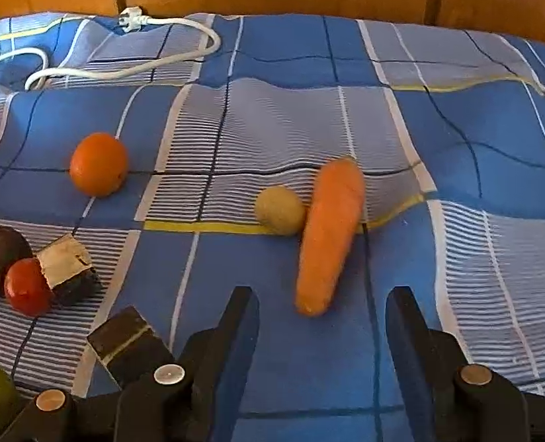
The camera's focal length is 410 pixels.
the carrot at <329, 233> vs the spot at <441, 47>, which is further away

spot at <441, 47>

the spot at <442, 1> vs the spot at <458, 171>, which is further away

spot at <442, 1>

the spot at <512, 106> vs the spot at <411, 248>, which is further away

spot at <512, 106>

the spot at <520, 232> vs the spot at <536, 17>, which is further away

spot at <536, 17>

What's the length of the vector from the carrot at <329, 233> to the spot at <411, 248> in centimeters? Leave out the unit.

4.1

